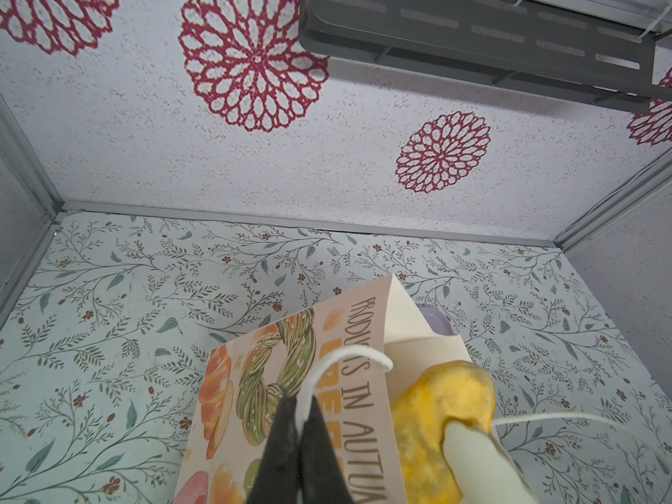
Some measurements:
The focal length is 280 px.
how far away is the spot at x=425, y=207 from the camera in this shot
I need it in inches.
26.8 inches
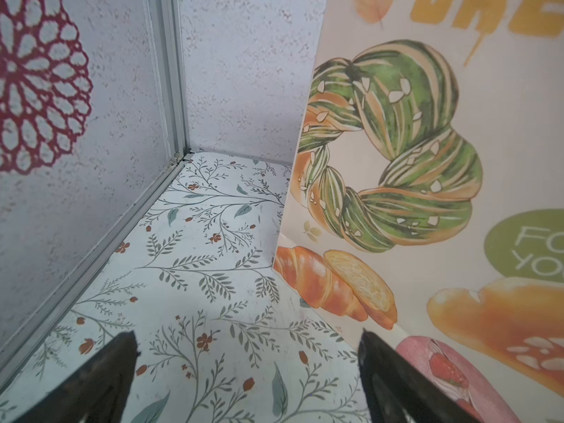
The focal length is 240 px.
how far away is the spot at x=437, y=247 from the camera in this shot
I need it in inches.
5.5 inches
